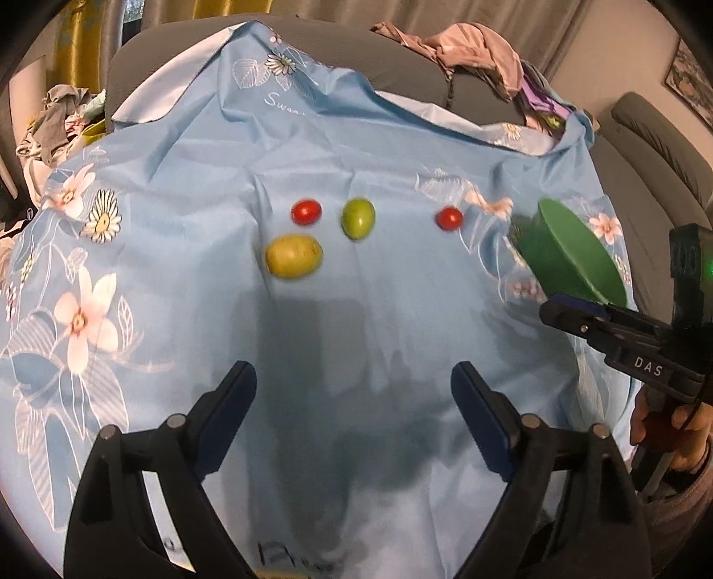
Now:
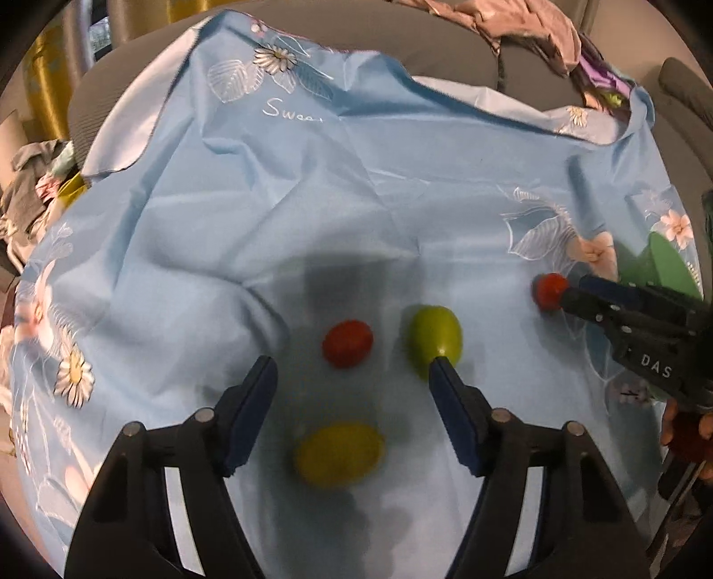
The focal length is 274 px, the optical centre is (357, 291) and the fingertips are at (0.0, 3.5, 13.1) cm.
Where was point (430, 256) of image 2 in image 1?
[360, 178]
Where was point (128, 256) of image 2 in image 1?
[163, 164]
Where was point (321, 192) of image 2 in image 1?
[300, 144]
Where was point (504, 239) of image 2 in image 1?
[413, 180]
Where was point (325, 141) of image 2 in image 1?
[306, 122]
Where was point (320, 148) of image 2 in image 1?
[302, 125]
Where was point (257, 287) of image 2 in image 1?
[253, 186]
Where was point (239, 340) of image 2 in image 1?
[238, 212]
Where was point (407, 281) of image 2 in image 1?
[345, 188]
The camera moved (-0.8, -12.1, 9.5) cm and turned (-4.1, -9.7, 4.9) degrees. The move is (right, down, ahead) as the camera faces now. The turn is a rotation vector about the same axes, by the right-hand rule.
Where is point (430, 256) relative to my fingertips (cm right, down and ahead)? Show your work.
Match in image 1: (360, 178)
Lens distortion: too large to triangulate
Depth: about 17.0 cm
Right of the camera: about 4.7 cm
Down from the camera: about -2.2 cm
From the fingertips = (right, down, depth) - fingertips = (4.7, -2.2, 17.0) - (0.0, 3.5, 13.1) = (4.7, -5.7, 3.9) cm
Between the fingers? no
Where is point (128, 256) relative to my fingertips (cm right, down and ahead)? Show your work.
Match in image 1: (163, 164)
Lens distortion: too large to triangulate
Depth: about 16.1 cm
Right of the camera: about -18.4 cm
Down from the camera: about -2.8 cm
From the fingertips = (right, down, depth) - fingertips = (-18.4, -2.8, 16.1) - (0.0, 3.5, 13.1) = (-18.4, -6.3, 3.0) cm
Between the fingers? no
